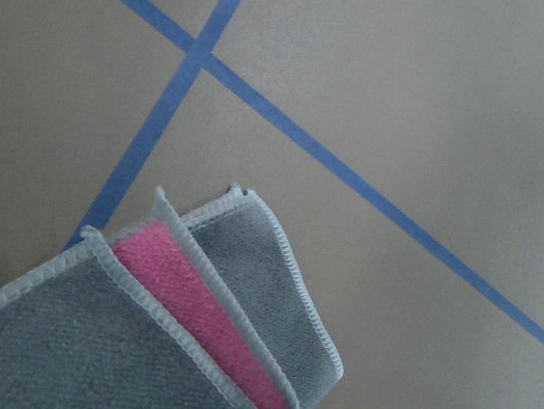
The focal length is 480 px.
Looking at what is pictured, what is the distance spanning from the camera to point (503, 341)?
1.210 feet

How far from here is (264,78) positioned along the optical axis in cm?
26.7

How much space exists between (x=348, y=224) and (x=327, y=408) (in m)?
0.105

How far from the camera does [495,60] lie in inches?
15.67

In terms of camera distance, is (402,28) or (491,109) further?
(491,109)

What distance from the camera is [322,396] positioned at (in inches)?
10.56

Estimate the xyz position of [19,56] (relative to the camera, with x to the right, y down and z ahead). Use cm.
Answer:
(-10.6, -6.2, 19.8)

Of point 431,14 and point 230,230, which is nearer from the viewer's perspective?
point 230,230

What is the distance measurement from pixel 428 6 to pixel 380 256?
7.55 inches

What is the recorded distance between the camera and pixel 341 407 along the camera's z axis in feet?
0.912

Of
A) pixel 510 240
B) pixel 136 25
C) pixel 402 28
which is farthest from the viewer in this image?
pixel 510 240

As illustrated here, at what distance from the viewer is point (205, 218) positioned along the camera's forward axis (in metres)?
0.235

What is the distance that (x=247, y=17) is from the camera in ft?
0.867

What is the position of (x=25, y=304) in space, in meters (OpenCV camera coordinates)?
(-0.095, 0.039, 0.185)

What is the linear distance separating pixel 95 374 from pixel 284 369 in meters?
0.098

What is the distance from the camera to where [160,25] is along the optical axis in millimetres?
235

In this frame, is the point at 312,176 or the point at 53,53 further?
the point at 312,176

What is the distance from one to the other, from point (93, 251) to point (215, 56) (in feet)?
0.387

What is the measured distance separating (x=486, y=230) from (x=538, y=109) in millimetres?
140

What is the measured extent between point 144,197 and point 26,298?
65 millimetres

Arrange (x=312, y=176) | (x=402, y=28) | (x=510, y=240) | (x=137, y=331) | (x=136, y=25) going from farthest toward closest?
(x=510, y=240)
(x=402, y=28)
(x=312, y=176)
(x=136, y=25)
(x=137, y=331)

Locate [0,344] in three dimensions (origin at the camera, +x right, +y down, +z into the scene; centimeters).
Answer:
(-10.2, 5.2, 17.9)

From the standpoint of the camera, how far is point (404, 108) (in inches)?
13.01
